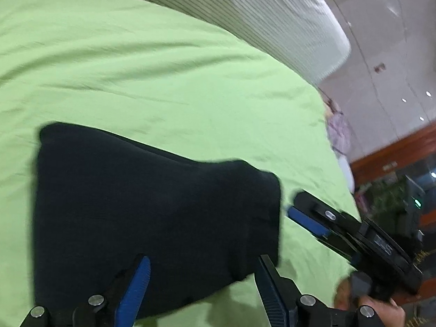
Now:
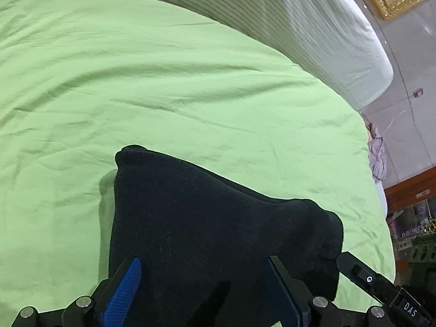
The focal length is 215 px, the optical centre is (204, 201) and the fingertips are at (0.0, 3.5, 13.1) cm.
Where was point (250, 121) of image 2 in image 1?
[184, 94]
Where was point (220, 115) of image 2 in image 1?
[153, 90]
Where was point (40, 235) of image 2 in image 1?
out of view
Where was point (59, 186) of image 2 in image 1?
out of view
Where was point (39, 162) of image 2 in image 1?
out of view
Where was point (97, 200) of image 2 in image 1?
[26, 179]
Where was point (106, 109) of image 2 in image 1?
[37, 94]
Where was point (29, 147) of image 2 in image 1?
out of view
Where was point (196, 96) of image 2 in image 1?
[128, 74]
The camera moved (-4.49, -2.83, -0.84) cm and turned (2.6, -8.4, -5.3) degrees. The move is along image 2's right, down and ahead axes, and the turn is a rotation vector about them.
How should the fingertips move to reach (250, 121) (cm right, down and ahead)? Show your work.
Match in image 1: (184, 94)
Lens distortion: too large to triangulate
Depth ≈ 32.0 cm
Right of the camera ≈ 7.3 cm
Down from the camera ≈ -12.8 cm
Offset = (right, down, depth) − fingertips = (7.3, -12.8, 32.0) − (0.0, 3.5, 13.1) = (7.3, -16.3, 18.9) cm
Between the fingers? no
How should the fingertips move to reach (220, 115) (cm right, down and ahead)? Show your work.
Match in image 1: (153, 90)
Lens distortion: too large to triangulate
Depth ≈ 29.3 cm
Right of the camera ≈ 2.4 cm
Down from the camera ≈ -12.5 cm
Offset = (right, down, depth) − fingertips = (2.4, -12.5, 29.3) − (0.0, 3.5, 13.1) = (2.4, -16.0, 16.2) cm
Between the fingers? no
